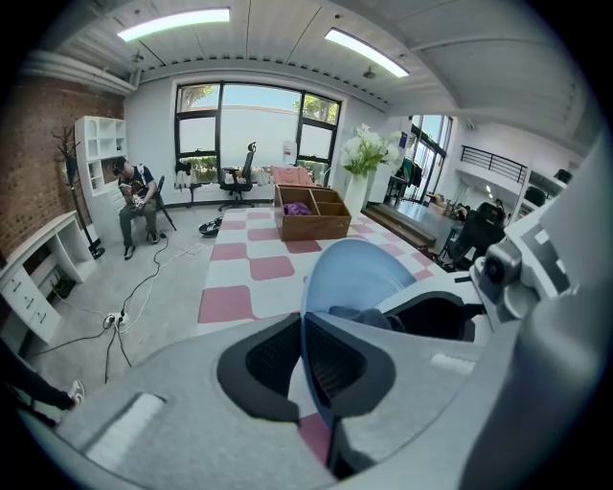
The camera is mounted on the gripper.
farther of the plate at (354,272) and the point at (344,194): the point at (344,194)
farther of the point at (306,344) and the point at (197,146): the point at (197,146)
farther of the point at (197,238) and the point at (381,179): the point at (381,179)
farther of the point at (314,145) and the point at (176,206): the point at (314,145)
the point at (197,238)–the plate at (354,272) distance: 2.0 metres
